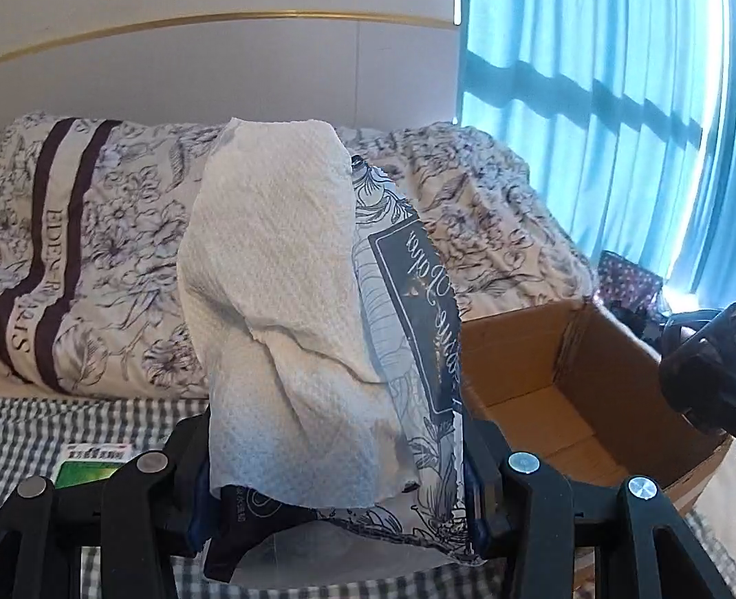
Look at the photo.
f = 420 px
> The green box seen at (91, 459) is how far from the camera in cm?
About 34.5 cm.
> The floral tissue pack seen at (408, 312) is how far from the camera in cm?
About 9.3 cm.
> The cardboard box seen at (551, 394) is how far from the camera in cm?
About 54.8 cm.
